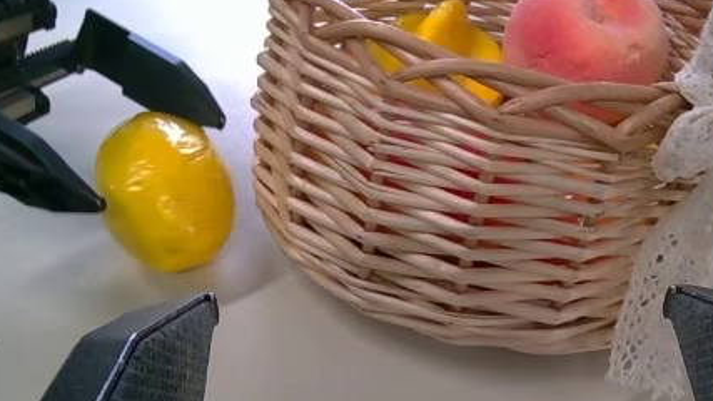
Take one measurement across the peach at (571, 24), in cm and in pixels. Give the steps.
Real size ~ 6.3 cm
Opposite edges: (507, 21), (664, 29)
Size in the image = sqrt((664 - 507)**2 + (29 - 21)**2) = 157 px
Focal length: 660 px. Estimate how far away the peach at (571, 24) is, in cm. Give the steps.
Distance = focal length * real size / size in the image = 660 * 6.3 / 157 = 26.5 cm
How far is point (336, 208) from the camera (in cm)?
22.7
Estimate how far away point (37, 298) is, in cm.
24.7
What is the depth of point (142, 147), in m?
0.249
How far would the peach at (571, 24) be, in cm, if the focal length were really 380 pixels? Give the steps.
Distance = focal length * real size / size in the image = 380 * 6.3 / 157 = 15.2 cm
